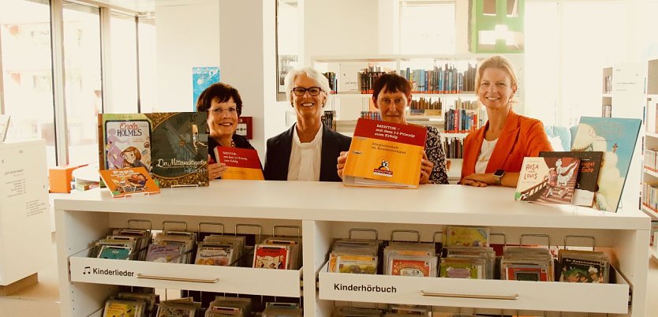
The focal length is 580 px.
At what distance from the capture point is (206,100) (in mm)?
3188

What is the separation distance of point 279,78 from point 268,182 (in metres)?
3.82

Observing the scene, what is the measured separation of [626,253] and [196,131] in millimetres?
1390

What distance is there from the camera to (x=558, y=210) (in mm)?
1594

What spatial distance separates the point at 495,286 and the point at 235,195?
843 mm

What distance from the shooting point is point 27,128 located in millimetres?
8242

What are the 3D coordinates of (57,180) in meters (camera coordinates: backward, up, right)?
(-8.34, -0.32, -3.89)

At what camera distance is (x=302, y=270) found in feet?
5.52

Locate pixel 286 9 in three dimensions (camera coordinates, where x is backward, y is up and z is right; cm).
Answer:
(-613, 157, -45)

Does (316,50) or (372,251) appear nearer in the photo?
(372,251)

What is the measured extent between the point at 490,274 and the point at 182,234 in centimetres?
100

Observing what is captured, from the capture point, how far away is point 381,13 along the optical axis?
10.1 metres

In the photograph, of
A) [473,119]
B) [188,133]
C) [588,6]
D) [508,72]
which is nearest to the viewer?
[188,133]

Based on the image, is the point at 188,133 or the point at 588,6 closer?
the point at 188,133

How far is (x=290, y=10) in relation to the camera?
20.8 ft

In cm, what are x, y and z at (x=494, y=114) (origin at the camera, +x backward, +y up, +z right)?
(-281, 21, 80)

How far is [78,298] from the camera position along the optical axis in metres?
1.90

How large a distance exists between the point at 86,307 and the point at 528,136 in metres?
1.93

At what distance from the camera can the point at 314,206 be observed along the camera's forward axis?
5.50 ft

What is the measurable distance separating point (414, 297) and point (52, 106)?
27.5 feet

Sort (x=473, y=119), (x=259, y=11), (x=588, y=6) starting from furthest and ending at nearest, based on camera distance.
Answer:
(x=588, y=6) → (x=473, y=119) → (x=259, y=11)

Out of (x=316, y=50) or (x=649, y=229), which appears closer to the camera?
(x=649, y=229)

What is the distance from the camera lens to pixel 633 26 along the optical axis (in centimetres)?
1057
